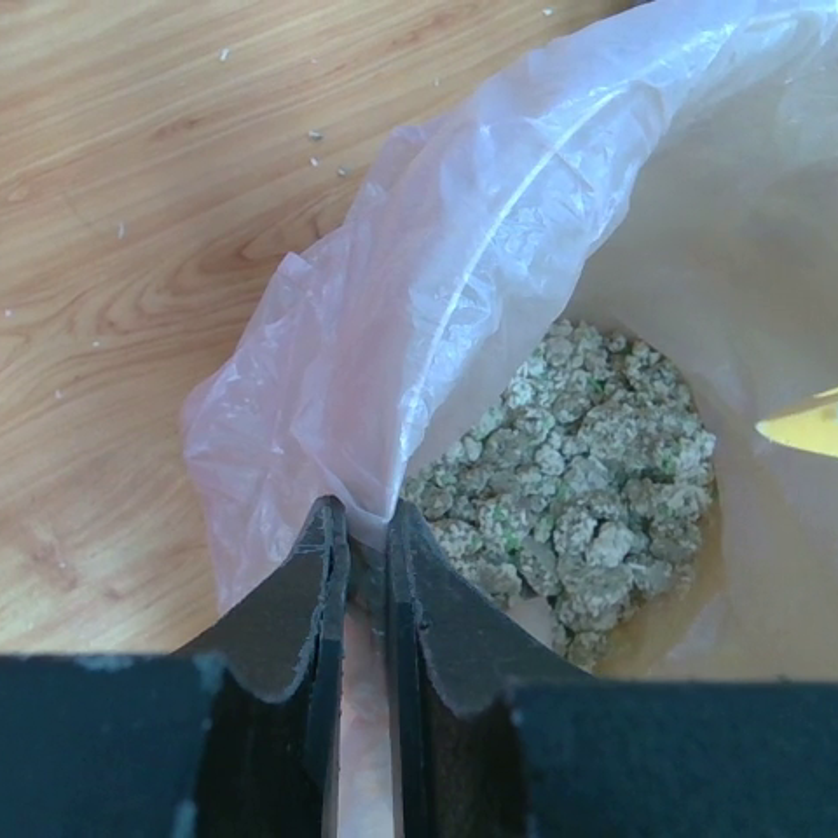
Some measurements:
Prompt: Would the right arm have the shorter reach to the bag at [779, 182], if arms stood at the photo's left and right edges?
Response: Yes

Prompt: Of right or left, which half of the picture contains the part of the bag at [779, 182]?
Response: Right

